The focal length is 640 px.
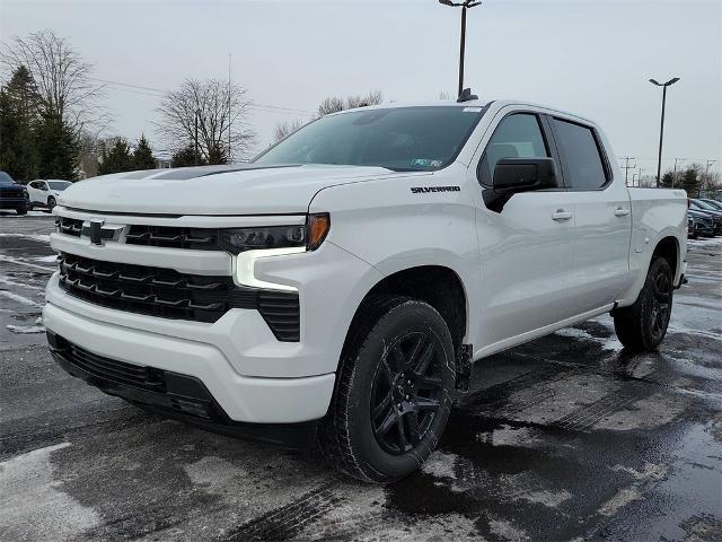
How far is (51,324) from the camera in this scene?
10.1ft

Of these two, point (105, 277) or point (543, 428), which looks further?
point (543, 428)

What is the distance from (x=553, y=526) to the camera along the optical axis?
8.60 feet

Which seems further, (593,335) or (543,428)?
(593,335)

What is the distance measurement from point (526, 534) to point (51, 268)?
366 inches

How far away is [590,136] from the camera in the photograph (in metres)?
4.99

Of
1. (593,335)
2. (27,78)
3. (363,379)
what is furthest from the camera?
(27,78)

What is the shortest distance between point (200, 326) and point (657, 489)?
222cm

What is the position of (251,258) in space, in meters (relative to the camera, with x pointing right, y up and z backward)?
(-0.42, 0.05, -2.44)

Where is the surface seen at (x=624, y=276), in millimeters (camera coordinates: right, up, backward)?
(2014, -39, -4922)

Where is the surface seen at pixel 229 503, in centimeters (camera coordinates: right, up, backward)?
(-56, -99, -274)

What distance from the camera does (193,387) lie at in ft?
8.09

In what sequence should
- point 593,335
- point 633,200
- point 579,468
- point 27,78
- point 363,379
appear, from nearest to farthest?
point 363,379, point 579,468, point 633,200, point 593,335, point 27,78

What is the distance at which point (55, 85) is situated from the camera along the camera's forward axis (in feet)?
164

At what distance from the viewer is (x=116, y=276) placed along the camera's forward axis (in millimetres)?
2719

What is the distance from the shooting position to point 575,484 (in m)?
3.02

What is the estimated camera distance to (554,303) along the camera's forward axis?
4.05m

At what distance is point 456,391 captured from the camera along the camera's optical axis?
3.34 m

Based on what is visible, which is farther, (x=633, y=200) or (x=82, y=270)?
(x=633, y=200)

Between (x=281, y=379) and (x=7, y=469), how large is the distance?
1567 millimetres

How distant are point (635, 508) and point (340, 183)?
1.89 meters

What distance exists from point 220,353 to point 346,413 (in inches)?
23.3

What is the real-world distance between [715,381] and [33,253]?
11468 millimetres
